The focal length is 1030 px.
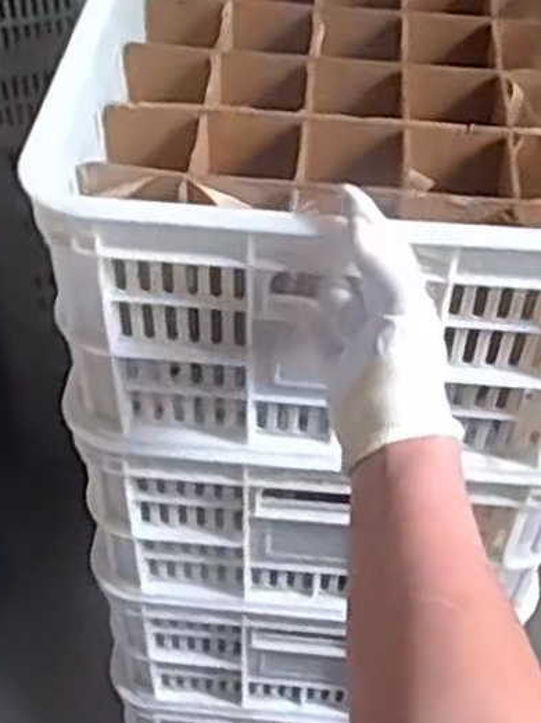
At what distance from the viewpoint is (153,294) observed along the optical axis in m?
0.695

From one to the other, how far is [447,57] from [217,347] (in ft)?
1.163

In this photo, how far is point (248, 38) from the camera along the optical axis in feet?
2.968

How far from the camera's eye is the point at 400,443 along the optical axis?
52.2 cm

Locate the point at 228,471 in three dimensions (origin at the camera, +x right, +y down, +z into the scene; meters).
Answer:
(-0.033, 0.087, 0.822)

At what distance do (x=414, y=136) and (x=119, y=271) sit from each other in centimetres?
25.3

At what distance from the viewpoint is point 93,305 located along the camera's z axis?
70.7cm

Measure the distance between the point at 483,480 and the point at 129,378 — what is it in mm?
279

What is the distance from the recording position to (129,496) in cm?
86.0

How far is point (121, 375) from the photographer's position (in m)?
0.762

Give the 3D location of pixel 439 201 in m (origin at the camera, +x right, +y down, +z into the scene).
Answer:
(0.117, -0.110, 0.710)

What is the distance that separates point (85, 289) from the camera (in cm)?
69.5

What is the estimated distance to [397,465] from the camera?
514 millimetres

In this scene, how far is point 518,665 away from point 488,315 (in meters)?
0.328

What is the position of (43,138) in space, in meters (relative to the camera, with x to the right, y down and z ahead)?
(-0.152, -0.150, 0.697)

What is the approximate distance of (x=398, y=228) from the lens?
614mm
